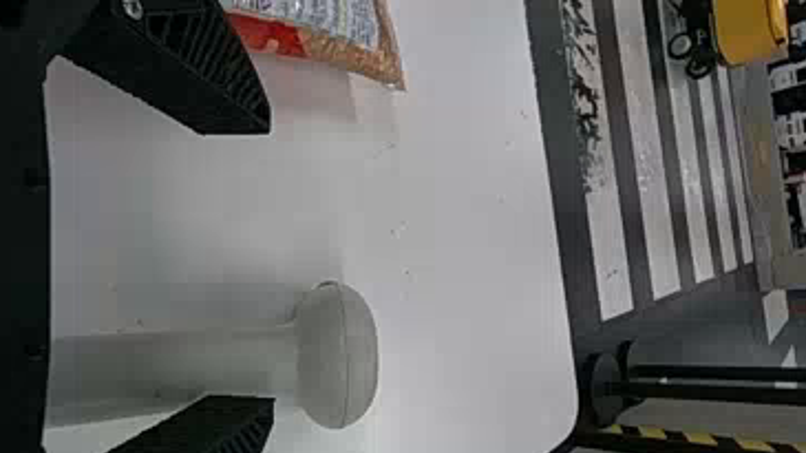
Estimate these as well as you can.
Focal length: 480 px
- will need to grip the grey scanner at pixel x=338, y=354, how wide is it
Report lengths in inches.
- 1.3 in.
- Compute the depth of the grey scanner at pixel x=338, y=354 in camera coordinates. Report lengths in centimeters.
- 19.6 cm.
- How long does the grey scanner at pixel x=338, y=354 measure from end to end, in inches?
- 2.5 in.
